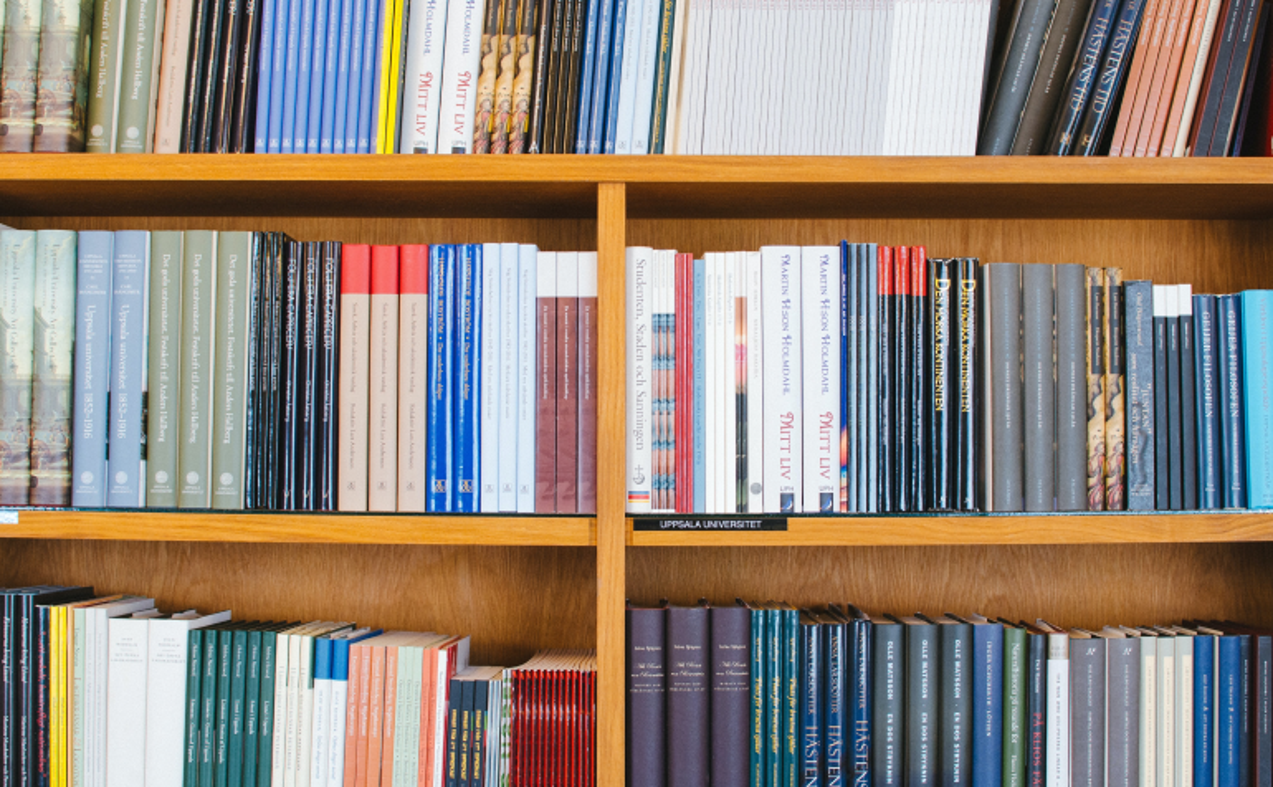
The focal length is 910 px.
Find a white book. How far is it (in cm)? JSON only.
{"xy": [488, 379], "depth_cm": 82.0}
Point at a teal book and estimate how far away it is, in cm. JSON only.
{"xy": [52, 366], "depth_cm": 82.2}
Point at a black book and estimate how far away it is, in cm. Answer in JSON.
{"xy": [329, 374], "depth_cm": 82.8}
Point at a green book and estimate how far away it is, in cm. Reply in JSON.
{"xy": [232, 367], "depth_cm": 82.0}
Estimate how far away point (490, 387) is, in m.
0.820
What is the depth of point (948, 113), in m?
0.838
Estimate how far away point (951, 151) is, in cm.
83.7
